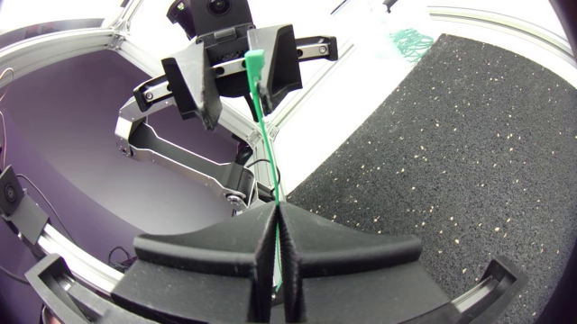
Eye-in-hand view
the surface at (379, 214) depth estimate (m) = 0.28
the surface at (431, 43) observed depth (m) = 0.34
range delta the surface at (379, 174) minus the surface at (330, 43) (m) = 0.18
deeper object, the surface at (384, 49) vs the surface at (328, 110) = surface at (328, 110)
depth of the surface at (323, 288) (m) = 0.04
